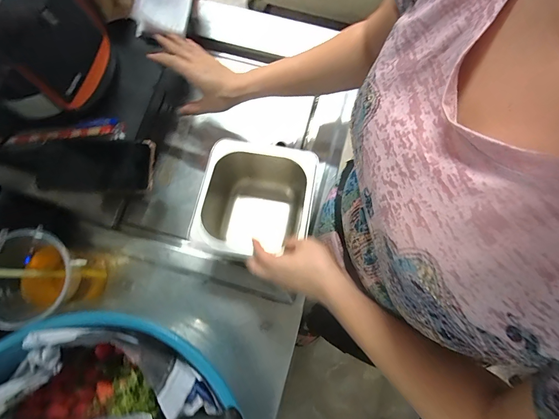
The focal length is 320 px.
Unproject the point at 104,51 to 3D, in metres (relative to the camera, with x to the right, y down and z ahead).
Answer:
(-0.259, -0.234, 0.470)

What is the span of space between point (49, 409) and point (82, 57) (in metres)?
0.486

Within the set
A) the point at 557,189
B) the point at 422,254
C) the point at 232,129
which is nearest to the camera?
the point at 557,189

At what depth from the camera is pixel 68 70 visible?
0.434 m

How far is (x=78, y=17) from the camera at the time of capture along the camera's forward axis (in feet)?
1.342

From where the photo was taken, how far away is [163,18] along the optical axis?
0.502 meters

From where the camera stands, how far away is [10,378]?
1.270 feet

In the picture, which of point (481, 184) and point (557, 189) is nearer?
point (557, 189)

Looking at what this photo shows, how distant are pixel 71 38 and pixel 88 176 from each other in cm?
18.4

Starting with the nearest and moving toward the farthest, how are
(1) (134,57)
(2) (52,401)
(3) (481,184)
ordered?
(3) (481,184) → (2) (52,401) → (1) (134,57)

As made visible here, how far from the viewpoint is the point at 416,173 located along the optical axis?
0.221 m

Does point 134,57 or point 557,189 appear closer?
point 557,189

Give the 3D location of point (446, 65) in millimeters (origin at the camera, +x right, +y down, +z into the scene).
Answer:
(117, -101, 222)

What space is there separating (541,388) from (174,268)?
1.509 feet

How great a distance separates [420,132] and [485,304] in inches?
4.81

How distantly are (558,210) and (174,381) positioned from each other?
379mm

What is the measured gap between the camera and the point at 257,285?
0.513 meters

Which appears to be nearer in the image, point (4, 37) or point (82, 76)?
point (4, 37)

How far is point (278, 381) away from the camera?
487 millimetres

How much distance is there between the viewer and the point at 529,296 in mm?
158

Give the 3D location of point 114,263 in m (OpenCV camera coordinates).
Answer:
(-0.271, 0.089, 0.520)

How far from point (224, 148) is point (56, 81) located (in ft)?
0.772

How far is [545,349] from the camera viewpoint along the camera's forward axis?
6.30 inches
